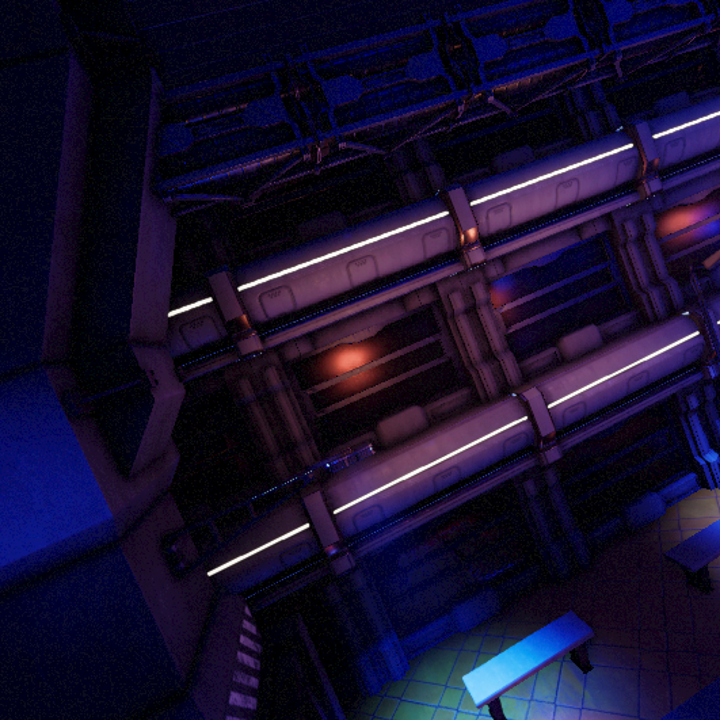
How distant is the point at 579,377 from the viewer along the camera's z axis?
9533 mm

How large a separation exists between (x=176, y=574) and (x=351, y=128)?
6782 millimetres

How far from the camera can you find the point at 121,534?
522 centimetres

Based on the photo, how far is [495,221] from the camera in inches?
363

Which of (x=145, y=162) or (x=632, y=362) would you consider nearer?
(x=145, y=162)

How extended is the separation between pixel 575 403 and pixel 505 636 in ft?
17.4

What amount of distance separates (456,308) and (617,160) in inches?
198

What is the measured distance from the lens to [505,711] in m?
7.82

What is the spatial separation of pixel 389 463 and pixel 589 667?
203 inches

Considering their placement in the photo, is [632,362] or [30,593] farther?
[632,362]

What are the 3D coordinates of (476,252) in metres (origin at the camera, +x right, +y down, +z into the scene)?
(2.52, -2.30, 9.12)

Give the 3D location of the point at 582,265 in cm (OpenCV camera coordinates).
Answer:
(576, -246, 1086)

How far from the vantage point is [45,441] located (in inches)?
186

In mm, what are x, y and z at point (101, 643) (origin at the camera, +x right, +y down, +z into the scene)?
(-2938, 3230, 5185)

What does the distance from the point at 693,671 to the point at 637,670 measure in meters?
0.84

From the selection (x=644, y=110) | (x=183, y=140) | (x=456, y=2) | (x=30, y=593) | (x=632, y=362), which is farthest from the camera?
(x=644, y=110)

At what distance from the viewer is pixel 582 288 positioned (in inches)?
428

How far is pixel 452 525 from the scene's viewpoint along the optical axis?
1033cm

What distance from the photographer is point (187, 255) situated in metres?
8.80

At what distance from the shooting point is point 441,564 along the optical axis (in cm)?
1030

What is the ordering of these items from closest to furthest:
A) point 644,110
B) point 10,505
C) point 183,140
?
point 10,505 < point 183,140 < point 644,110

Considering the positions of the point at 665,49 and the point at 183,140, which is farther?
the point at 665,49

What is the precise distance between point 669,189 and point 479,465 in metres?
9.09
